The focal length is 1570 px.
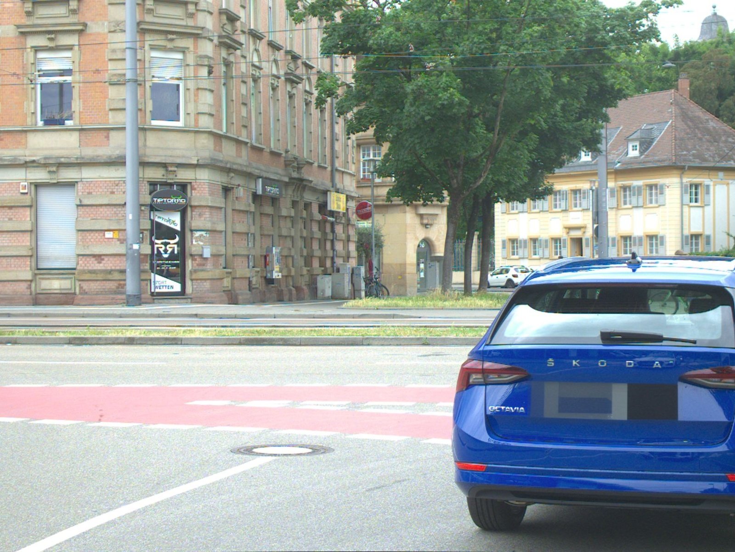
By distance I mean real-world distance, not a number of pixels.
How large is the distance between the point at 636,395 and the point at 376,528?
2.14m

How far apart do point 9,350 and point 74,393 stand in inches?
294

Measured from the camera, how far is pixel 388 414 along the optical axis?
1462cm

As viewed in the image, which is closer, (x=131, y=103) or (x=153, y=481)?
(x=153, y=481)

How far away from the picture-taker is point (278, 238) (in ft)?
168

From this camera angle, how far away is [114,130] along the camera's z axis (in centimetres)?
4300

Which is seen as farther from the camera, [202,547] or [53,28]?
[53,28]

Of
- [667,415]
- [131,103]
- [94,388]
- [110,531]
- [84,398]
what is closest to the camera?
[667,415]

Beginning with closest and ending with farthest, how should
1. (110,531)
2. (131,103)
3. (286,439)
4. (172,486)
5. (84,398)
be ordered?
(110,531) → (172,486) → (286,439) → (84,398) → (131,103)

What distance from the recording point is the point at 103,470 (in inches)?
439

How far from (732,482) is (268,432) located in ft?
22.4

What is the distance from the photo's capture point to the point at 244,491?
998 centimetres

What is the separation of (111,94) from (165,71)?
1.62 m

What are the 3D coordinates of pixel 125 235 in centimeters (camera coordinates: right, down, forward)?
(-663, -109, 4298)

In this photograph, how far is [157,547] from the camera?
8.09 metres

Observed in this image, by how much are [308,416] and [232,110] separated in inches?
1241

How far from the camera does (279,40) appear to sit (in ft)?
170

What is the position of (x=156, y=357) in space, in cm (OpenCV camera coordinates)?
(-301, 116, 2247)

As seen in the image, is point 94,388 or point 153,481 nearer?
point 153,481

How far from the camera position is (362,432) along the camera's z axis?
43.4ft

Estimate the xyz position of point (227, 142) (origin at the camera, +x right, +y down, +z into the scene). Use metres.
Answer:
(-4.00, -3.77, 44.80)

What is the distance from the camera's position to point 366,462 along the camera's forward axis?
445 inches

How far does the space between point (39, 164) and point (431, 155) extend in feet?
37.4
